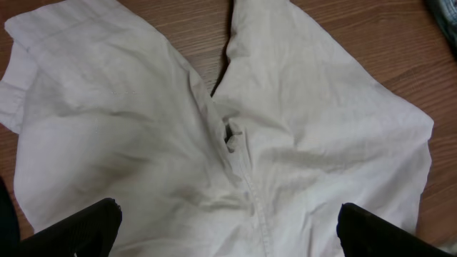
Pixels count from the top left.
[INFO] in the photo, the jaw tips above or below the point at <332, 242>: above
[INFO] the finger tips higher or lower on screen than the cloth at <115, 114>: lower
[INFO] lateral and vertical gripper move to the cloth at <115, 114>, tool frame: left by 141 millimetres; down by 37 millimetres
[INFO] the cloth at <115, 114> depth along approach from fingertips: 194 millimetres
